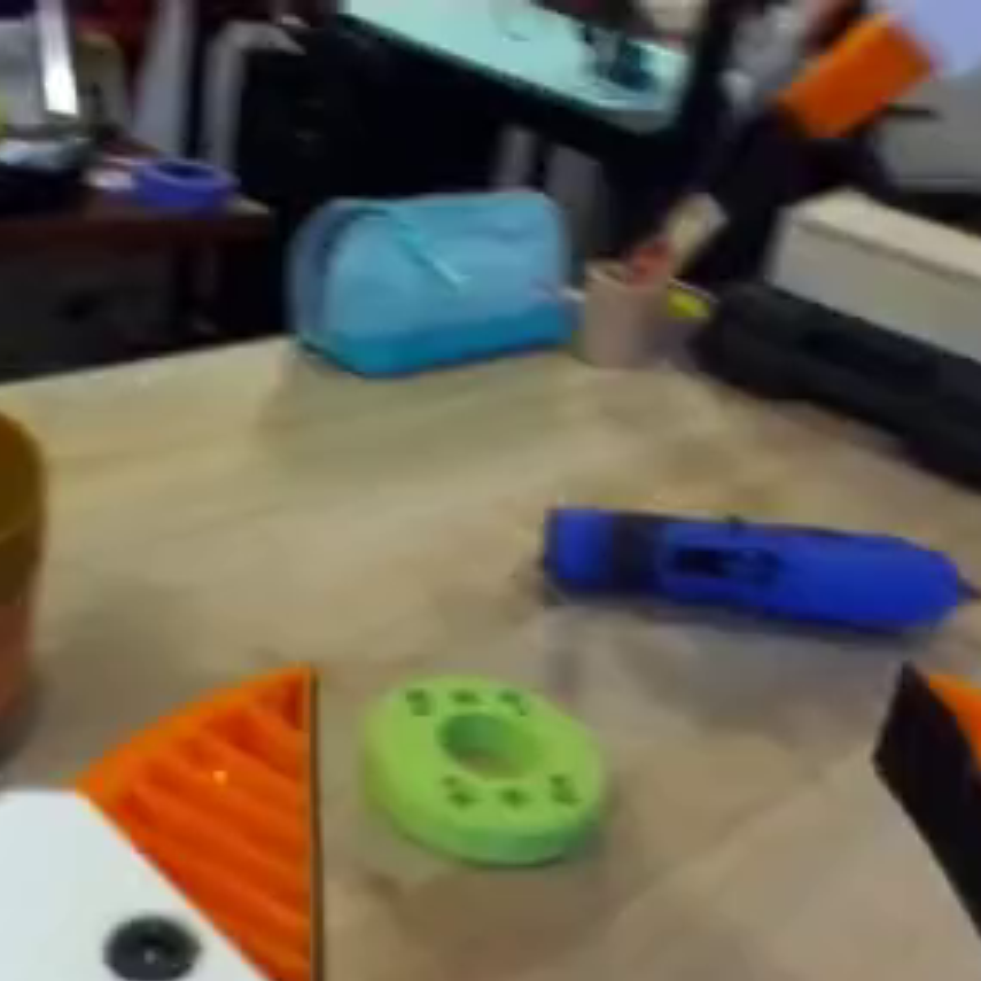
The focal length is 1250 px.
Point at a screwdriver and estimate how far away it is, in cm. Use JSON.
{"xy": [869, 583], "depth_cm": 58.4}
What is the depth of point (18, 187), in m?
1.249
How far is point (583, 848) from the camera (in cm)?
44.7
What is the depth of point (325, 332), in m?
0.789
